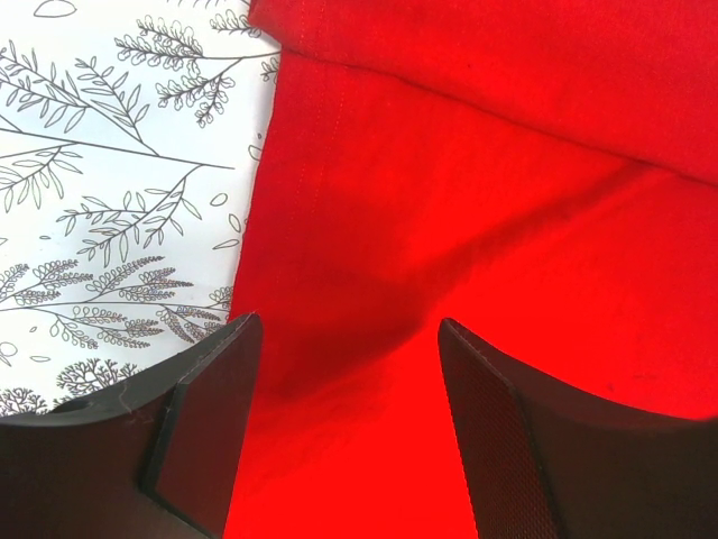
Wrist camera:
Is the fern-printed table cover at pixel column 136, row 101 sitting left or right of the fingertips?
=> left
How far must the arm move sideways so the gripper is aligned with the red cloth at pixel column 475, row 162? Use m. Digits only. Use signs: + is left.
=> -0.047
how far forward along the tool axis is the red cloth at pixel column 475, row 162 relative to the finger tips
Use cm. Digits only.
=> 5.4
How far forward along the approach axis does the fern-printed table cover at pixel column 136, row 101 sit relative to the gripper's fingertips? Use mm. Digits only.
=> 47
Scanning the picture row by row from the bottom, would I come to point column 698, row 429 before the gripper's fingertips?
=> yes
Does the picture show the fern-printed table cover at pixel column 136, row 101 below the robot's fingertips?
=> no
